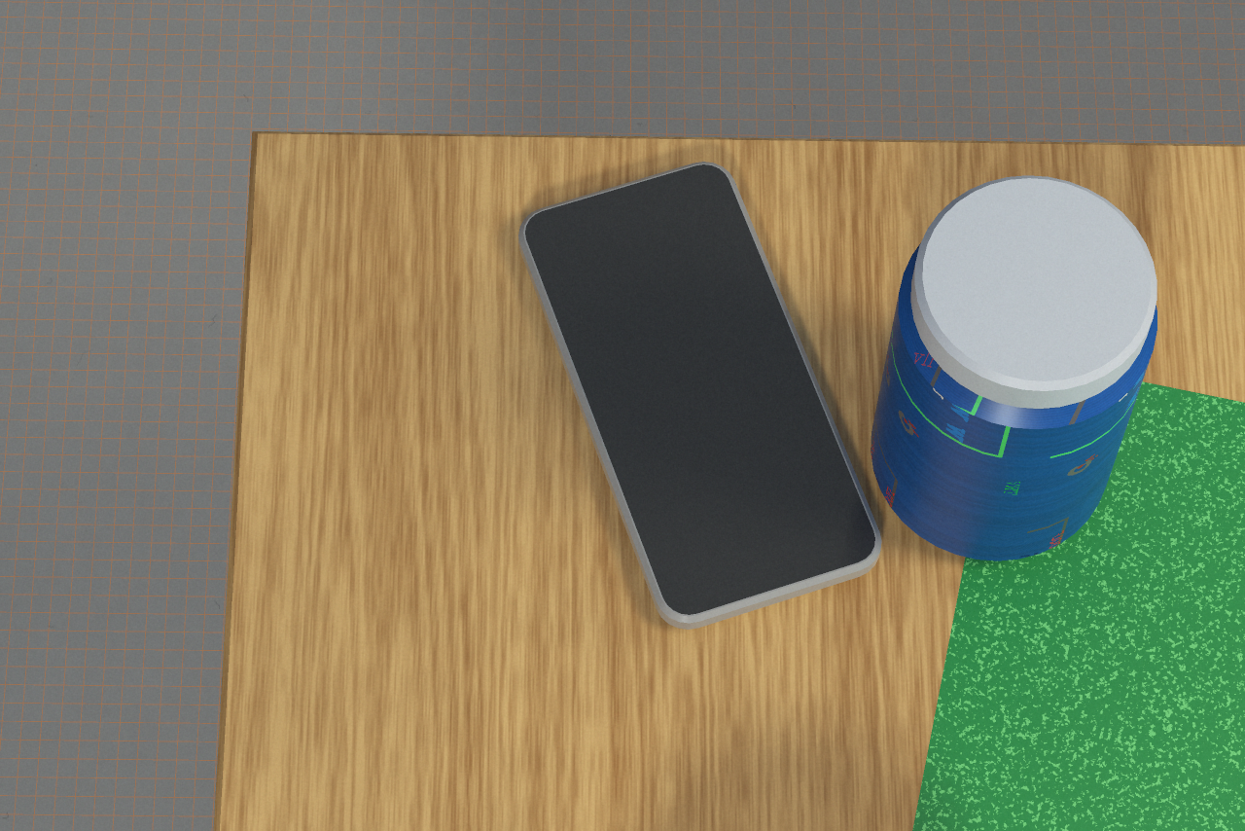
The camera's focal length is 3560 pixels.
Input: What's the 3D distance the spot at (631, 474) to the jar at (1013, 367)? Reply in plain English.
Output: Around 15.0 centimeters, point to point.
Input: Distance from camera to the phone at (698, 395): does it exceed 55 centimeters? Return a boolean.
Output: True
Input: camera to the spot at (1081, 303) distance pls
Reply in plain English.
Output: Roughly 97.4 centimeters.
Input: What's the camera depth reading for the spot at (238, 641)? Reply in plain English.
Output: The camera is 105.4 centimeters from the spot at (238, 641).
Input: Tell me the distance from the viewpoint to the jar at (1013, 367). Reply in plain English.
Output: Somewhere near 96.5 centimeters.
Input: Guess how far the spot at (426, 676) is from the lens. Reply in plain English.
Output: About 105.0 centimeters from the camera.
